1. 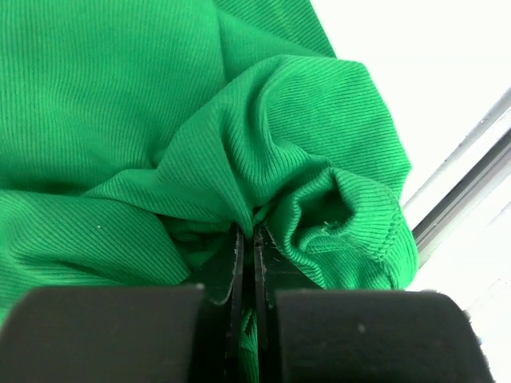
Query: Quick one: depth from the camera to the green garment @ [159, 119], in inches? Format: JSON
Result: {"estimate_in": 5}
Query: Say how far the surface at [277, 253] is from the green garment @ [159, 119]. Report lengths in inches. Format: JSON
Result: {"estimate_in": 3}
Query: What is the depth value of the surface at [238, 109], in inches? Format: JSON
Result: {"estimate_in": 5}
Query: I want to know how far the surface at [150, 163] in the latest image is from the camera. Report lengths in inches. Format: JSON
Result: {"estimate_in": 5}
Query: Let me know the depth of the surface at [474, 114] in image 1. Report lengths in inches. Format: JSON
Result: {"estimate_in": 6}
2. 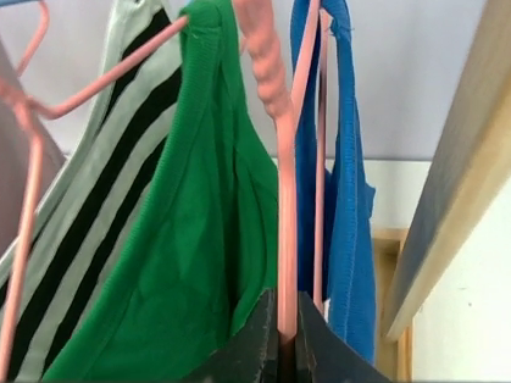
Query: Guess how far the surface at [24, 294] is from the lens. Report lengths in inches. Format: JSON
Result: {"estimate_in": 11}
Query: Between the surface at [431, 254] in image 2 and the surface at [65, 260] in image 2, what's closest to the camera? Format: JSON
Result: {"estimate": "surface at [431, 254] in image 2"}
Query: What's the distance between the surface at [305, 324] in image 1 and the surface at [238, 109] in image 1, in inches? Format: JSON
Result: {"estimate_in": 4}
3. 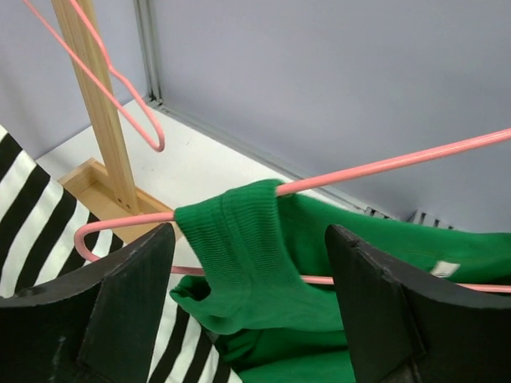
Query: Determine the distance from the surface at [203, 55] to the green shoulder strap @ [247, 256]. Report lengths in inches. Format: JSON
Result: {"estimate_in": 27}
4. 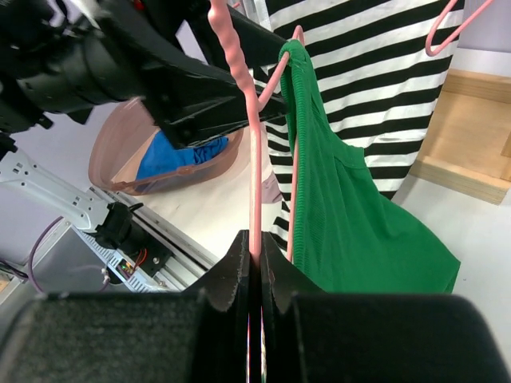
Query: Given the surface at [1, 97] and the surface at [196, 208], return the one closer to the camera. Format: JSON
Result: {"estimate": "surface at [1, 97]"}
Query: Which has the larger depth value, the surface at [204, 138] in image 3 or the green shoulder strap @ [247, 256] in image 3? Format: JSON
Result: {"estimate": "surface at [204, 138] in image 3"}
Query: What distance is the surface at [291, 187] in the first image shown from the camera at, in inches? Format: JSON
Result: {"estimate_in": 5}
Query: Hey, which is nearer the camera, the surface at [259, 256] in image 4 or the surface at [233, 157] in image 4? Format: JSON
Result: {"estimate": "surface at [259, 256] in image 4"}
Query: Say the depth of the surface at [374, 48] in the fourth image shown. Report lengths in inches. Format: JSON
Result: {"estimate_in": 18}
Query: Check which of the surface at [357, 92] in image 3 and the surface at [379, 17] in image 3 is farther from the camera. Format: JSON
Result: {"estimate": "surface at [357, 92] in image 3"}
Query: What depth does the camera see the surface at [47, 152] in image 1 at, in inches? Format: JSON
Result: {"estimate_in": 5}
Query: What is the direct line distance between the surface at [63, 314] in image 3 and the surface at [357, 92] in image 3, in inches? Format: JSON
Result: {"estimate_in": 25}
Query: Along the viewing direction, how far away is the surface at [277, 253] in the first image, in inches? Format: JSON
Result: {"estimate_in": 4}
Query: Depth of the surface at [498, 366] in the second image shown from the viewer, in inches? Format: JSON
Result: {"estimate_in": 21}
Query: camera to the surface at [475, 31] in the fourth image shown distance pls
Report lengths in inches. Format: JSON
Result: {"estimate_in": 27}
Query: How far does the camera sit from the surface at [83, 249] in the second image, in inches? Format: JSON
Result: {"estimate_in": 12}
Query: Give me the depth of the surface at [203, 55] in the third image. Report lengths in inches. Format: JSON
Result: {"estimate_in": 29}
